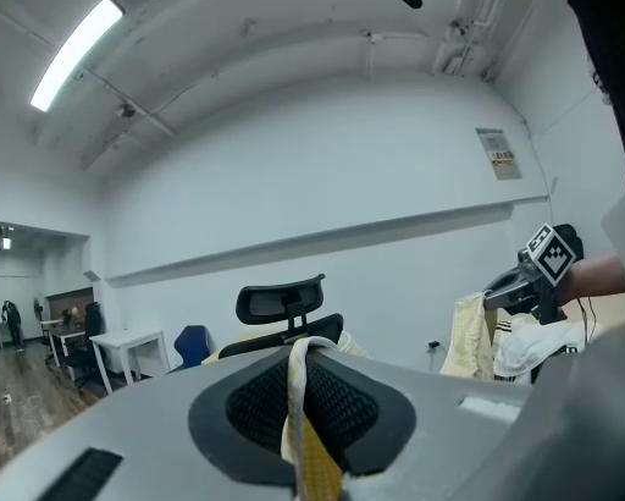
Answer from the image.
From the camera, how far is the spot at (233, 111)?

The depth is 160.1 centimetres.

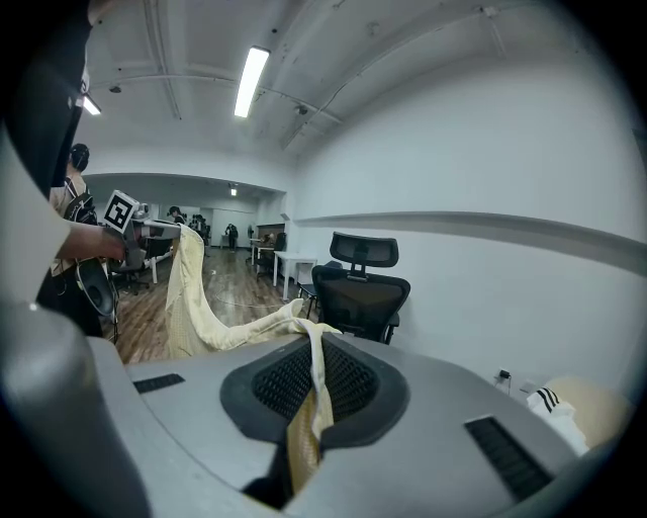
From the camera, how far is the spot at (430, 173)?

The depth is 102.4 centimetres.

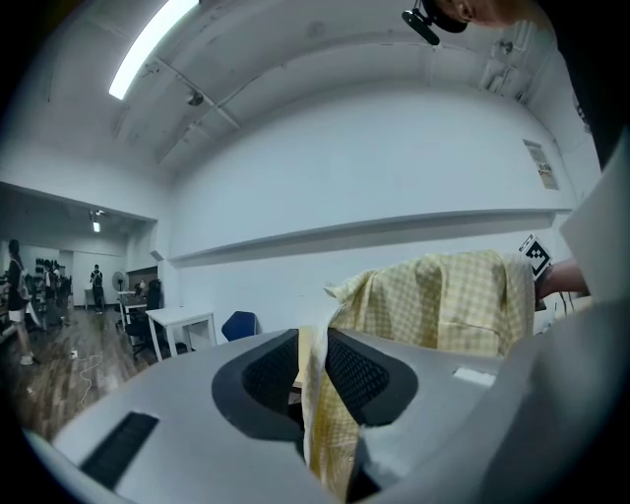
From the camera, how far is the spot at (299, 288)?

The depth is 121.4 centimetres.

